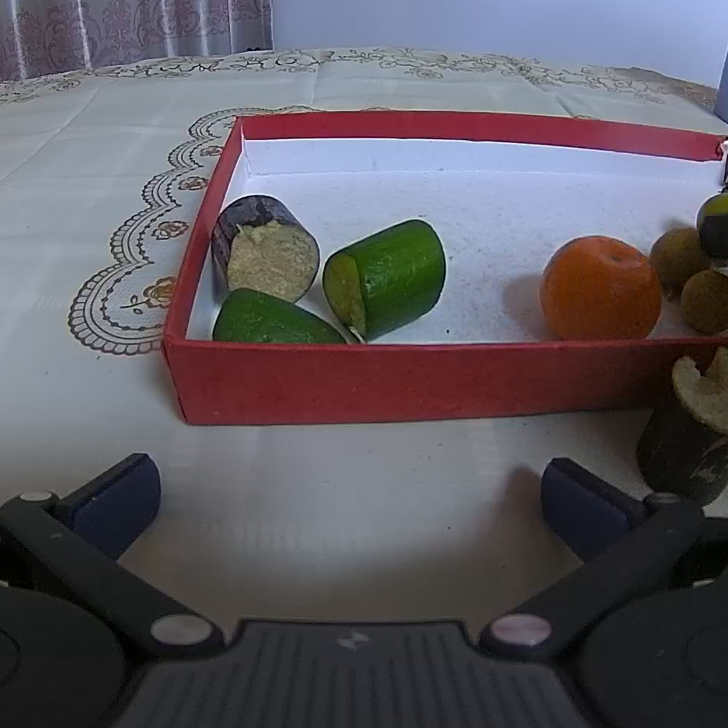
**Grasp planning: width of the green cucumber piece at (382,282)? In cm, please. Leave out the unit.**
4.2

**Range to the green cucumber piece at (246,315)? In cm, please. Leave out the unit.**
16.0

